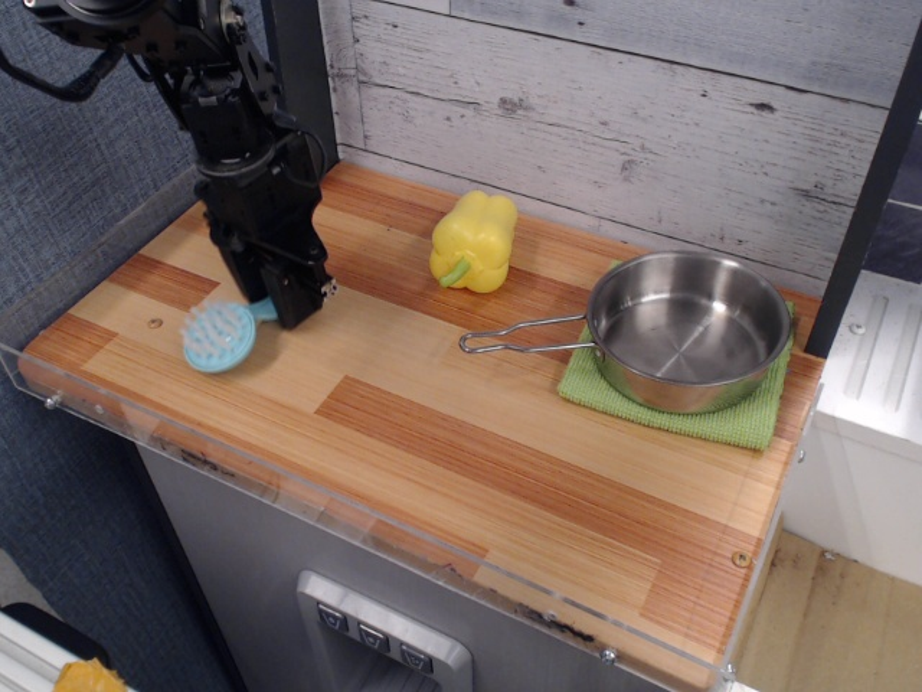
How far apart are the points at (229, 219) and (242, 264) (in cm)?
4.0
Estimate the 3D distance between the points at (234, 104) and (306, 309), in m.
0.134
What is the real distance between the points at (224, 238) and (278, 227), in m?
0.041
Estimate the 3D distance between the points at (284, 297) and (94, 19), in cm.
18.9
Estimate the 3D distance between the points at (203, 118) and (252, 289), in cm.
12.7
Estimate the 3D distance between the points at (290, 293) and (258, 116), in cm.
9.6
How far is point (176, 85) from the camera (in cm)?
41.6
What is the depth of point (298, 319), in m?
0.500
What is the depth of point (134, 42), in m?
0.347
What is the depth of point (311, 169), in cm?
46.3
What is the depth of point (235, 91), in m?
0.406
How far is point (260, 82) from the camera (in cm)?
41.0
